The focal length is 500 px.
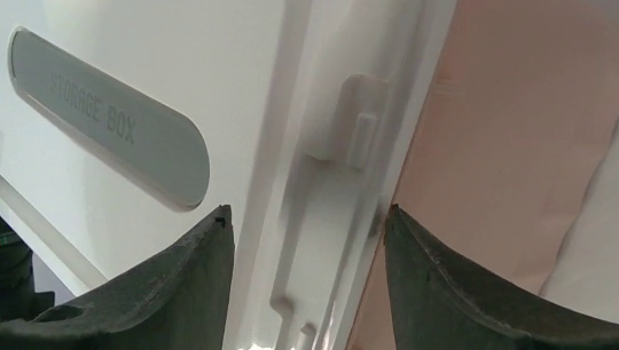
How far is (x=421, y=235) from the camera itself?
116 millimetres

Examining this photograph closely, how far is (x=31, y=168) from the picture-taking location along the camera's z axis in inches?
10.31

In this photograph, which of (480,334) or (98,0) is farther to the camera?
(98,0)

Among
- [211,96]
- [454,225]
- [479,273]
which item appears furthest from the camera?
[454,225]

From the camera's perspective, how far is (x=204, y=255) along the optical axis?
0.351 feet

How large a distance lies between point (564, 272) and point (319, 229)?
16.8 centimetres

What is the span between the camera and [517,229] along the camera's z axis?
0.712 feet

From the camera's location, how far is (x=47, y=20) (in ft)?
0.733

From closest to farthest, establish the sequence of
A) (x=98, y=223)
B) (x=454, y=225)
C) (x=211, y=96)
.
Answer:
(x=211, y=96) < (x=454, y=225) < (x=98, y=223)

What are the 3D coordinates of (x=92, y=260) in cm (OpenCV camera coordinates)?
(-10.0, 3.9, 22.8)

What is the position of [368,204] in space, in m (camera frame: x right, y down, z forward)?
(0.015, 0.007, 0.128)

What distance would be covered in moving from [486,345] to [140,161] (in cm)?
15.3

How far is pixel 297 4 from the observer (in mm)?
128

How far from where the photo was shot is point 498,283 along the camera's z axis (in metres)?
0.090

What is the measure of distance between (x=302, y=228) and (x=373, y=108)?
4.1cm

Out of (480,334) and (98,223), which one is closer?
(480,334)

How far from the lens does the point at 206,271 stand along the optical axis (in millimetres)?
107

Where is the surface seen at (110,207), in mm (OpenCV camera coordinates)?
(-84, 14, 210)

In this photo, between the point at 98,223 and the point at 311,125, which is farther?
the point at 98,223

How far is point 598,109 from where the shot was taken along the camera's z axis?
8.26 inches

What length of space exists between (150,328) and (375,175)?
0.231ft

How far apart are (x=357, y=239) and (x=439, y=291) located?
4.6 cm

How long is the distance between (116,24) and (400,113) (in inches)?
4.80
